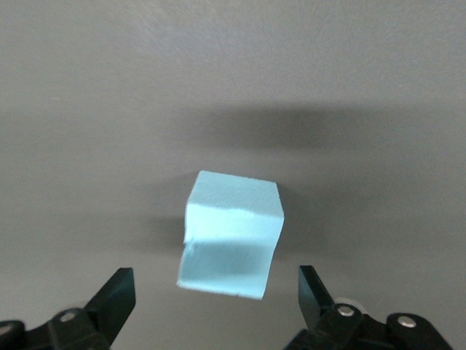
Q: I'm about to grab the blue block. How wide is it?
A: I'd say 52 mm.
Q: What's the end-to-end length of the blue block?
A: About 80 mm.
